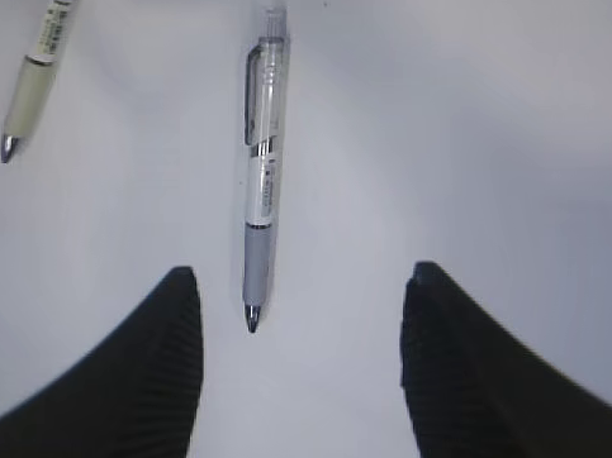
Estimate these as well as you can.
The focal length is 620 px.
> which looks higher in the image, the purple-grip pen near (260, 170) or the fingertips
The purple-grip pen near (260, 170)
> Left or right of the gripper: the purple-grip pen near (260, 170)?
Left
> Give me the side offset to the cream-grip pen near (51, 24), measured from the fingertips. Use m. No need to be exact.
Left: 0.11 metres
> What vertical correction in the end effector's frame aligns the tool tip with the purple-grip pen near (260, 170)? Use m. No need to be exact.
Down: 0.05 metres
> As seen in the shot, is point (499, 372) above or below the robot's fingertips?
Below
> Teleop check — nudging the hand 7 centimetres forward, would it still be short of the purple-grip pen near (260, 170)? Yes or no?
Yes
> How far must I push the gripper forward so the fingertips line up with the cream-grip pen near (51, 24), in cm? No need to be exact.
18 centimetres
